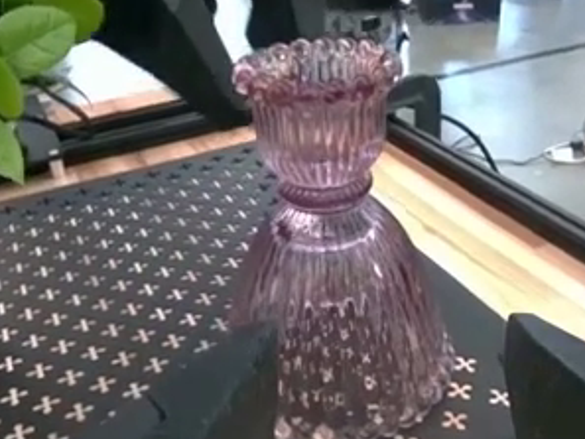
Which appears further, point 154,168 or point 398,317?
point 154,168

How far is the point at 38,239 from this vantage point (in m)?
0.265

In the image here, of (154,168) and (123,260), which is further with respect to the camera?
(154,168)

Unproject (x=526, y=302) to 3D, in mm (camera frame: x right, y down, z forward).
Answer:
(154, 54, 408)

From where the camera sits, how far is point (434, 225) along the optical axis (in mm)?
494

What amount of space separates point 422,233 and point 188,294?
0.293 metres

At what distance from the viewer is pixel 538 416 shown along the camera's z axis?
0.292ft

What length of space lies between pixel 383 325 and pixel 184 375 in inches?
3.19

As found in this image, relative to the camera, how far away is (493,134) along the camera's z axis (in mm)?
2667

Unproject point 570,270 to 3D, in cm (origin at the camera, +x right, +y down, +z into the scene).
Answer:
(19.5, 3.6, 43.5)

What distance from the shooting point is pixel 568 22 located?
12.936ft

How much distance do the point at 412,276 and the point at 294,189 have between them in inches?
1.55

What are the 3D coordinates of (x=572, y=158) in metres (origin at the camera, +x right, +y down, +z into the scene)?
(1.099, -0.239, 2.437)

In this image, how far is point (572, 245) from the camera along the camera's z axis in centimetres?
45.5

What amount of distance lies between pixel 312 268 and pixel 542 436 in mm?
72

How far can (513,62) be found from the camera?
133.59 inches

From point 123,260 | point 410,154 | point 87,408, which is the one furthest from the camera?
point 410,154

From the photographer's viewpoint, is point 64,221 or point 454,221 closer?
point 64,221

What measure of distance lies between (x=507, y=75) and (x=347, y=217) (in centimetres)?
335.7

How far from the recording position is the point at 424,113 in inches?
27.93

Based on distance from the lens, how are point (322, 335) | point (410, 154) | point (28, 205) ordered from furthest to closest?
point (410, 154) → point (28, 205) → point (322, 335)

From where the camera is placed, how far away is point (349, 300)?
0.150 m

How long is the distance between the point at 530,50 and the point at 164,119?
327.5 centimetres
